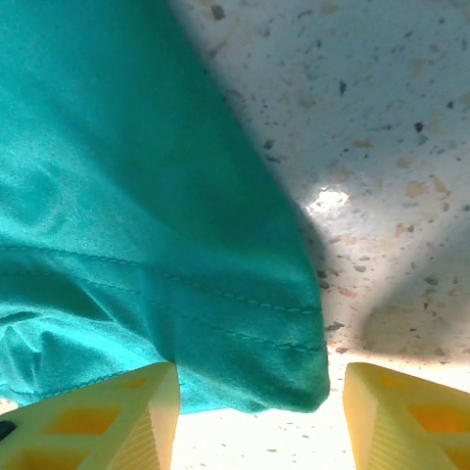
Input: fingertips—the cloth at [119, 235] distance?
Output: Around 0.048 meters, I'd say.
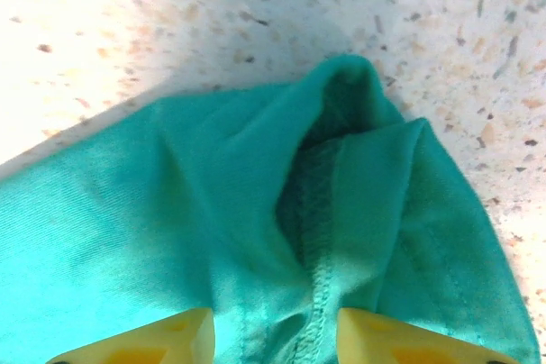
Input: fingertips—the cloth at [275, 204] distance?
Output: Around 0.036 meters, I'd say.
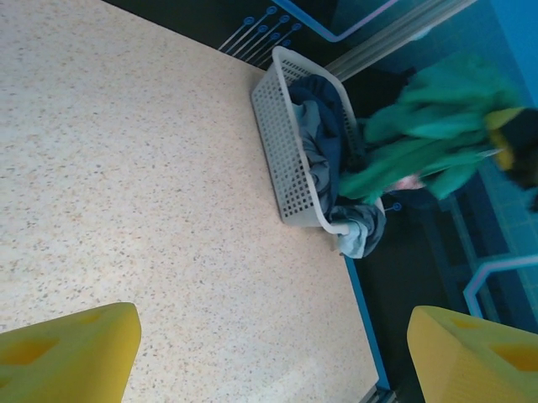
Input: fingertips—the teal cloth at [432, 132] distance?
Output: Around 0.418 meters, I'd say.
